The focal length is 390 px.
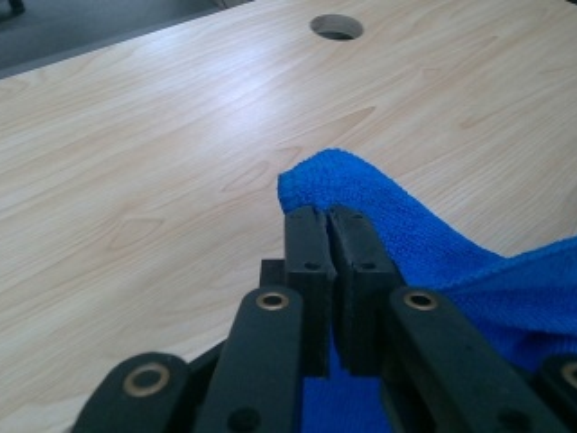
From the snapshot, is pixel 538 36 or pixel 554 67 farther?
pixel 538 36

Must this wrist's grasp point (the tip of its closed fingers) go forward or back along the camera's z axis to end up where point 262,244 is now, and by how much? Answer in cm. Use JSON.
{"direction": "forward", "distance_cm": 9.5}

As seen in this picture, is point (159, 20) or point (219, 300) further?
point (159, 20)

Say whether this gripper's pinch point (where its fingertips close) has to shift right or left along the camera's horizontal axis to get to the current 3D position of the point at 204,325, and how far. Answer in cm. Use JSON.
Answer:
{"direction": "left", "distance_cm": 4.7}

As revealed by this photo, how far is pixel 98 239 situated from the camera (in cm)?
20.5

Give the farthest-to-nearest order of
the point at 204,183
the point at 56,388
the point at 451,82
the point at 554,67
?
the point at 554,67
the point at 451,82
the point at 204,183
the point at 56,388

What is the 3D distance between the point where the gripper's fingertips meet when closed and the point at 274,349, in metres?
0.06

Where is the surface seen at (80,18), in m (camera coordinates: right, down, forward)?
(-0.796, -0.754, 1.472)

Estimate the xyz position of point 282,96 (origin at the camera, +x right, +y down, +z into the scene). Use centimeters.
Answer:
(-0.5, -8.9, 28.9)

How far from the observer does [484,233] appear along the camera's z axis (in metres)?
0.22

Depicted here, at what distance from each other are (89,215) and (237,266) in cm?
8.9

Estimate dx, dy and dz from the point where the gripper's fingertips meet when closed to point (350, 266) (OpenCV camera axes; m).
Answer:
(0.005, 0.003, -0.033)

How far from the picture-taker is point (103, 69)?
298 mm

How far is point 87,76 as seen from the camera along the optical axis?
292 mm

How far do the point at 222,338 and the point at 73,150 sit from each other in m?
0.16

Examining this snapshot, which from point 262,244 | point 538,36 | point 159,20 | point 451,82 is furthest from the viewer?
point 159,20

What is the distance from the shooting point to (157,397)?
0.05 meters

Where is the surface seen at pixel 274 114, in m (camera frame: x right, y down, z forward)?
(-0.010, -0.072, 0.276)

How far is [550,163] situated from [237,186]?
0.683 ft

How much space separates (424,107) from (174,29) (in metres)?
0.22

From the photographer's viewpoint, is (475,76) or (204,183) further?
(475,76)

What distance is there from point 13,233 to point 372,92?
0.25 metres

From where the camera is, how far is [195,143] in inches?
9.98

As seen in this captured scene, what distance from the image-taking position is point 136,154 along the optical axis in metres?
0.24

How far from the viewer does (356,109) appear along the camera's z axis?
0.935 feet

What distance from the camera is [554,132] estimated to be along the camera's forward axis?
0.28 meters

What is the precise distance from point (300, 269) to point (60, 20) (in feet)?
5.88
